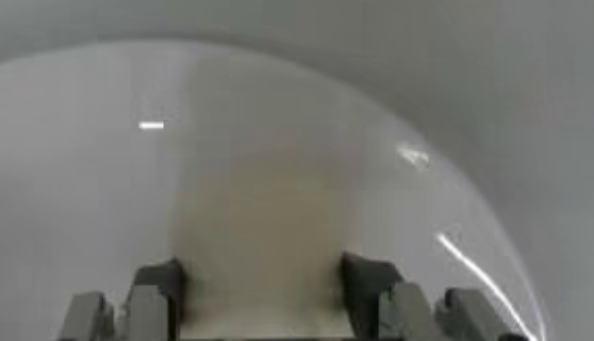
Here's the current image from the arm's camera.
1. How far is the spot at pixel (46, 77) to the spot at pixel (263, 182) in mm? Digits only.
84
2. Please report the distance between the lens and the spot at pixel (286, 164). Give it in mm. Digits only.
248
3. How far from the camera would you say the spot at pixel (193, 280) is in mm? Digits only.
246
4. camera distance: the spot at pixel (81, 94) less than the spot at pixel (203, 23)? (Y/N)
Y
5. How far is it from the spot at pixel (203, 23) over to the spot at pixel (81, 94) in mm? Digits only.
58
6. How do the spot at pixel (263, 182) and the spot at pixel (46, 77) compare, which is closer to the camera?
spot at pixel (46, 77)
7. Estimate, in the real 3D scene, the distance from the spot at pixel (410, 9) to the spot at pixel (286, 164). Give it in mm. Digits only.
86
